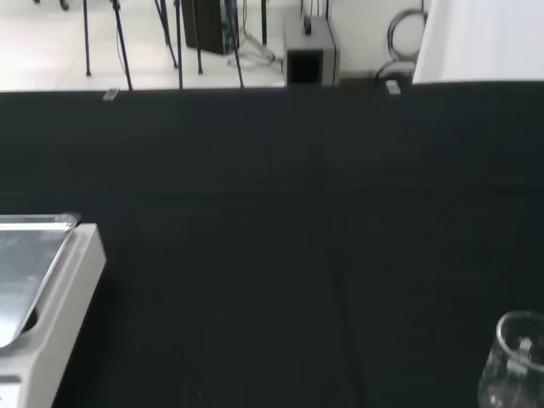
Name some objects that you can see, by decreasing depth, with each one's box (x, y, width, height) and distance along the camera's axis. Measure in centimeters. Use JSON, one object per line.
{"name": "black speaker", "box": [181, 0, 58, 54], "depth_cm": 312.5}
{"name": "black coiled cable", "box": [375, 0, 53, 81], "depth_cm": 261.5}
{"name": "gray speaker box", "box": [283, 15, 57, 71], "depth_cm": 216.3}
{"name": "metal tray", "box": [0, 214, 78, 134], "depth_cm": 46.8}
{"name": "white weighing scale", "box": [0, 214, 105, 194], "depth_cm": 44.4}
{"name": "clear glass", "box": [479, 312, 65, 96], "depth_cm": 37.3}

